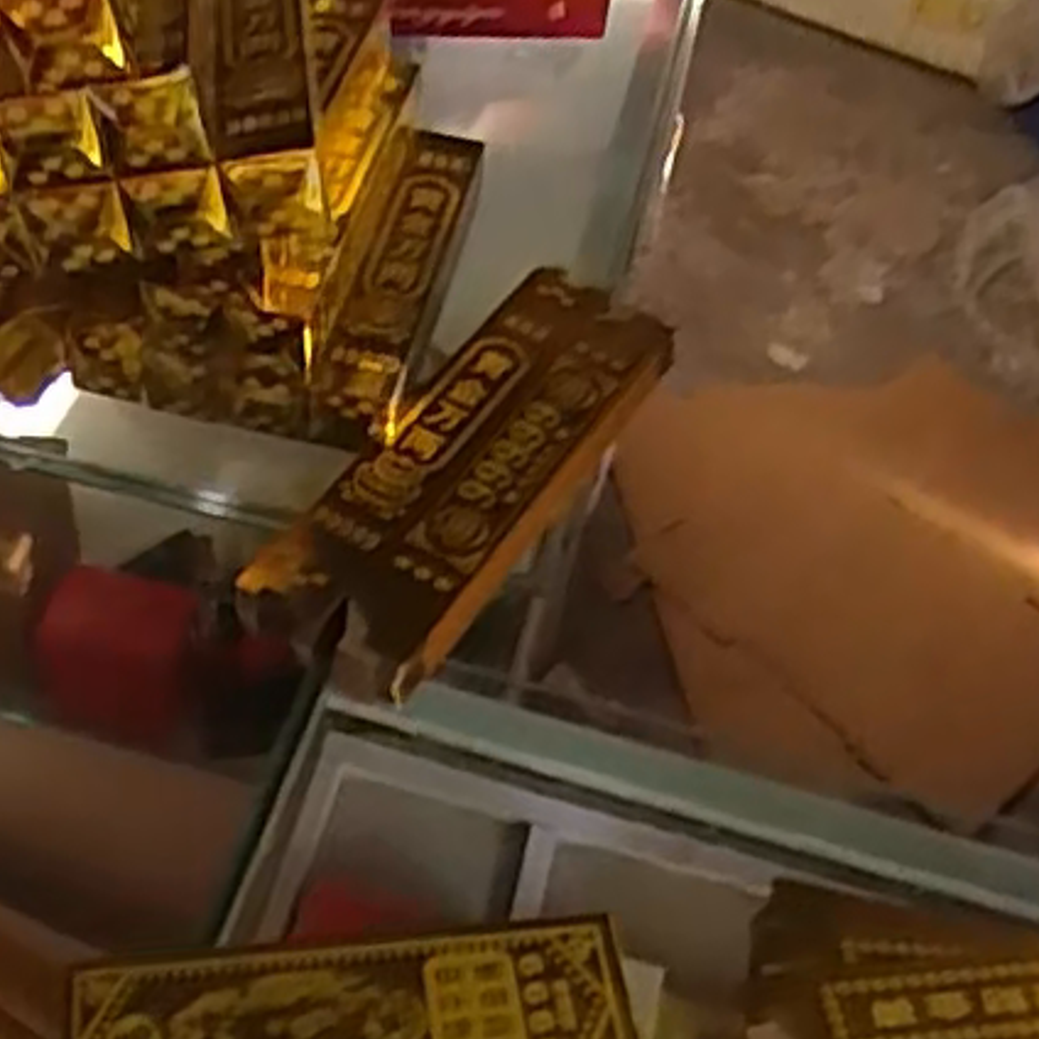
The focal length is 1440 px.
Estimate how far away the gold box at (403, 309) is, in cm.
77.8
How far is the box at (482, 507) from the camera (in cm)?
71.5
